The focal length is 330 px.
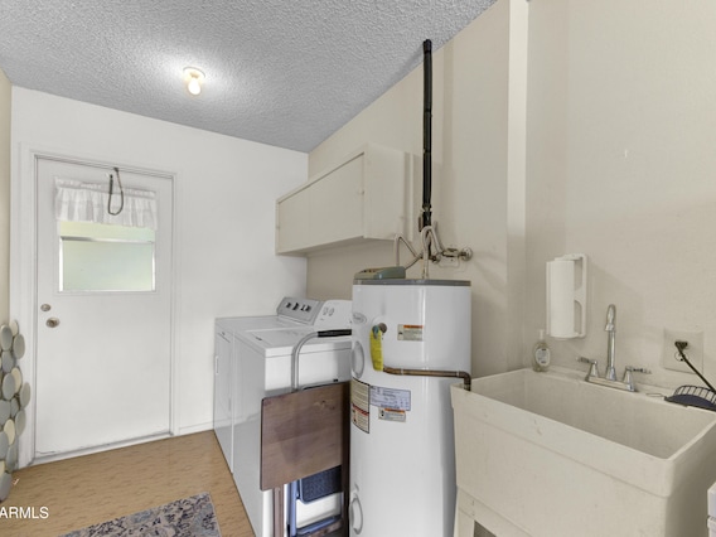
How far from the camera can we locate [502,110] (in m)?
1.42

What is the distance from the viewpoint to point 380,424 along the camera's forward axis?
1.29 meters

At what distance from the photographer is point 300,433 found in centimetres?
147

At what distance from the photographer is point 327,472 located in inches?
64.6

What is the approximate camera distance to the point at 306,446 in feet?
4.87

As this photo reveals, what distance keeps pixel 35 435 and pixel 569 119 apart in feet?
11.7

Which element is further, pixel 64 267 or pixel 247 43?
pixel 64 267

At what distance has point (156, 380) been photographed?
257 cm

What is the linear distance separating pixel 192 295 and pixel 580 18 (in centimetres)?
287

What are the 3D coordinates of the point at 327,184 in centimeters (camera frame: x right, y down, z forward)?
(-20, -55, 218)

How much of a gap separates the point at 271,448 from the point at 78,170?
238 centimetres

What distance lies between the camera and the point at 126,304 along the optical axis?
2497mm

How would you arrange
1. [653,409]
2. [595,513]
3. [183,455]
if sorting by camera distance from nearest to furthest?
[595,513]
[653,409]
[183,455]

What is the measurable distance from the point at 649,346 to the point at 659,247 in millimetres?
327

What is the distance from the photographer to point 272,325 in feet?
7.61

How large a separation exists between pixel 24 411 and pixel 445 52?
3245mm

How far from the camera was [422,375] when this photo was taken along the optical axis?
1223 mm

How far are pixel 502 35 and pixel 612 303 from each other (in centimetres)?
120

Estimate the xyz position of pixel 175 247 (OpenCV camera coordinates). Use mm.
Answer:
(-1426, -163, 2611)

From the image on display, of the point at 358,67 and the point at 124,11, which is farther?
the point at 358,67

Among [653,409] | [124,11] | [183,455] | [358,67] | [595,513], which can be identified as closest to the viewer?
[595,513]

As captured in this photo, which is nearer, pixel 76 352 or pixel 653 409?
pixel 653 409

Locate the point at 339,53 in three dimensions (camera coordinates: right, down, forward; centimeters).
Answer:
(-10, -115, 177)
